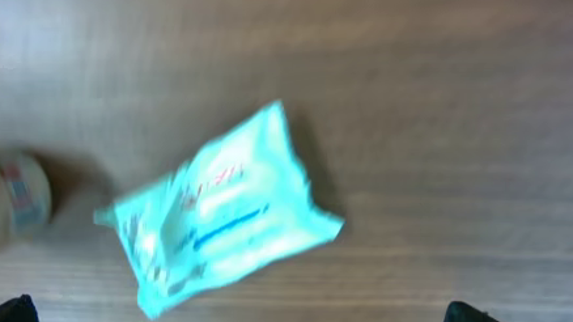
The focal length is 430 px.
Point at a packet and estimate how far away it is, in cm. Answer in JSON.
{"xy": [225, 216], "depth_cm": 23.8}
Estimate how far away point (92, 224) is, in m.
0.28
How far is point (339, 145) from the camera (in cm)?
24.6
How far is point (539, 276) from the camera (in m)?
0.23
